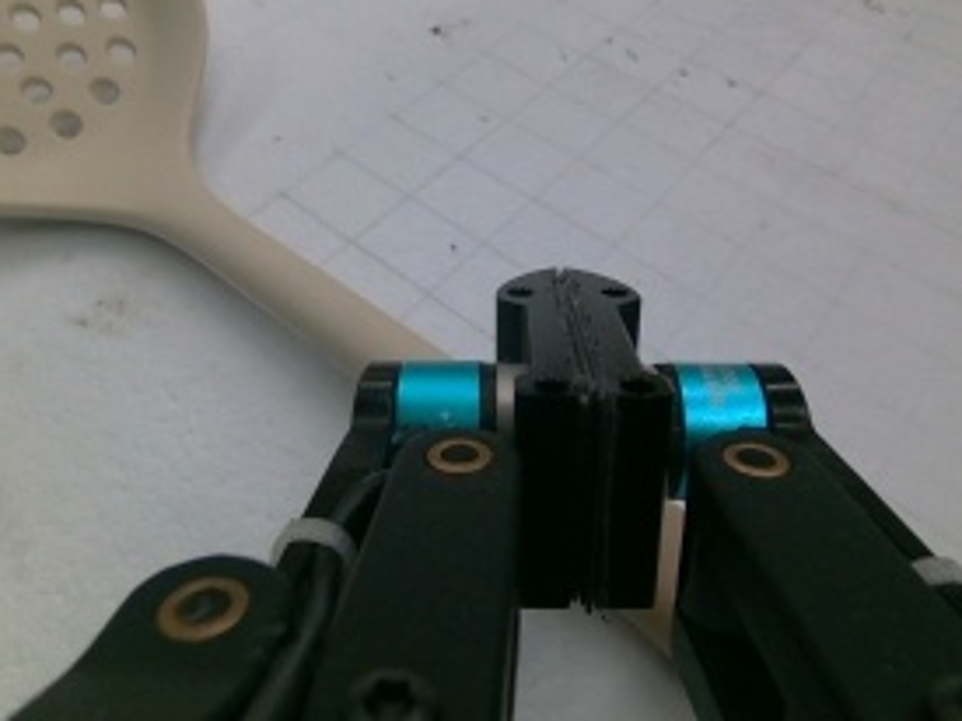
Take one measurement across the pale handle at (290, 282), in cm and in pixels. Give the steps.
Real size: about 1.3 cm
Opposite edges: (270, 312), (306, 260)
Size in pixels = sqrt((306 - 270)^2 + (312 - 260)^2) = 63 px
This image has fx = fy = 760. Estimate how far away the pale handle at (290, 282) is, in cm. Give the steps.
Depth = focal length * real size / size in pixels = 760 * 1.3 / 63 = 15.7 cm
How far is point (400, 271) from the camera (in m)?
0.17
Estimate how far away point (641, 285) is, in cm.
17.3
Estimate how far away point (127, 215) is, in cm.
17.2
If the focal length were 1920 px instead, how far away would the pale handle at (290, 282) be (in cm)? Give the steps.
Depth = focal length * real size / size in pixels = 1920 * 1.3 / 63 = 39.6 cm
